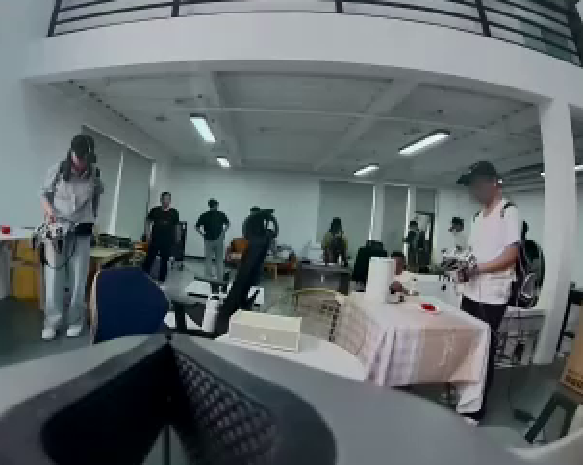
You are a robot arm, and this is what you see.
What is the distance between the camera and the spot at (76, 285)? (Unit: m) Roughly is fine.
1.87

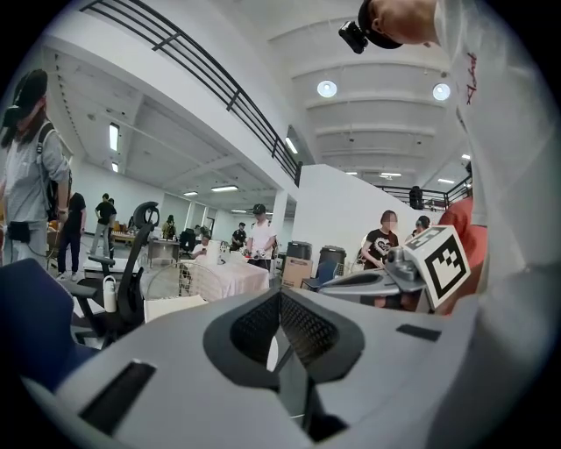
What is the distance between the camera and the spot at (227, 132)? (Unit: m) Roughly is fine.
1.68

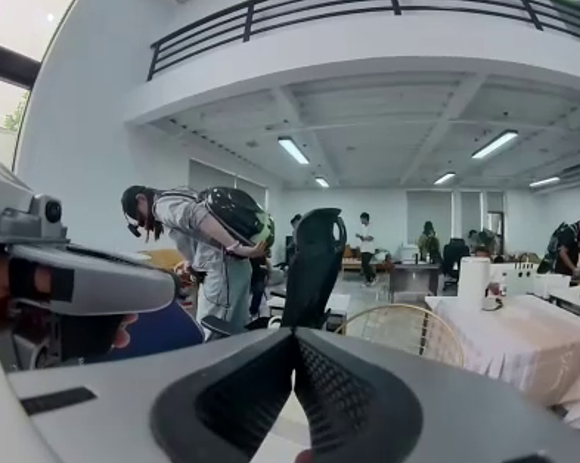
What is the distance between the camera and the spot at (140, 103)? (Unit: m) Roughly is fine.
2.14

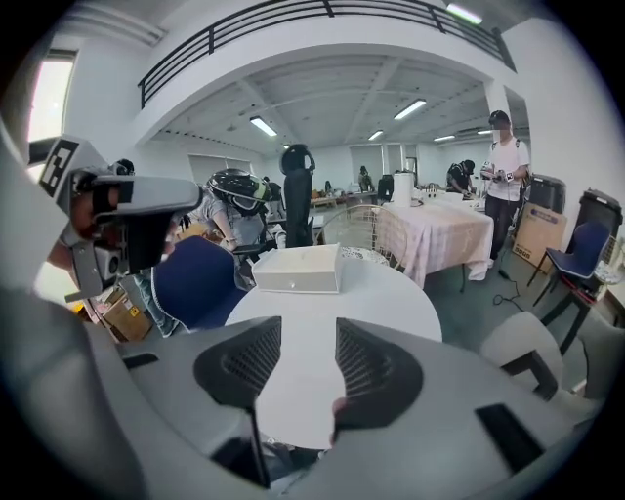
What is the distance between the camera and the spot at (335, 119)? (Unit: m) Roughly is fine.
3.18

